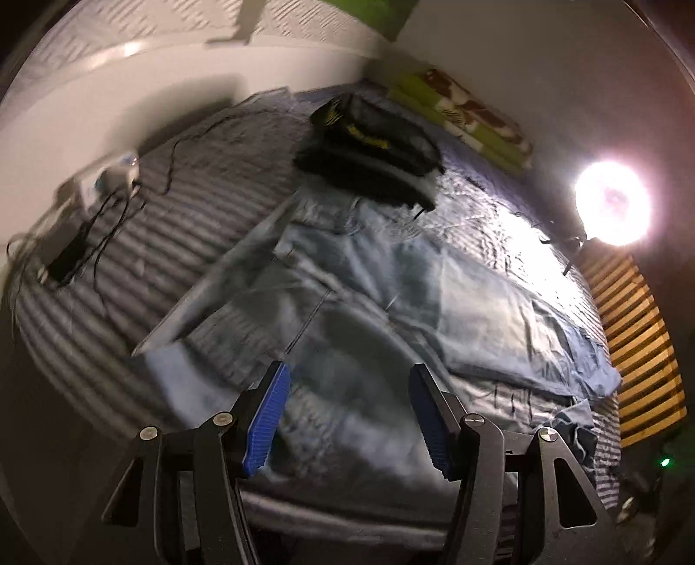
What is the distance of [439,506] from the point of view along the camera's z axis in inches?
7.91

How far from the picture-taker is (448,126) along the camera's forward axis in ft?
3.745

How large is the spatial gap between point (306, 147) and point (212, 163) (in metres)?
0.171

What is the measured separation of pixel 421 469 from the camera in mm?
213

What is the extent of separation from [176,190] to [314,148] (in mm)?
235

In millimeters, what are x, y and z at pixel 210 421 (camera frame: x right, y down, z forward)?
(-43, 40, 71)

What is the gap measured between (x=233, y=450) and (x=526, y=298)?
0.603 meters

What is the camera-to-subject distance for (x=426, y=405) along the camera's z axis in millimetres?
91

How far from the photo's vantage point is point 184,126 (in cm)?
42.6

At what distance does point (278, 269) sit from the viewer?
0.297 meters

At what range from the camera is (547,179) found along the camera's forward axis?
119.6 centimetres

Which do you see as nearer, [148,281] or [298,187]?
[148,281]

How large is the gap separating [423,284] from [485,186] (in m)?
0.718

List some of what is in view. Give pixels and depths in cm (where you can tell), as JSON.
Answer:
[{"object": "striped bed cover", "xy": [182, 217], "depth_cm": 30.4}, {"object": "ring light", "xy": [612, 204]}]

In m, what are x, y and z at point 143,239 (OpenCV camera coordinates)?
(-0.260, -0.074, 0.264)

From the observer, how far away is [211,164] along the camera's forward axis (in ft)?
1.259

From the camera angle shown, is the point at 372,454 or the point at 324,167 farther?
the point at 324,167
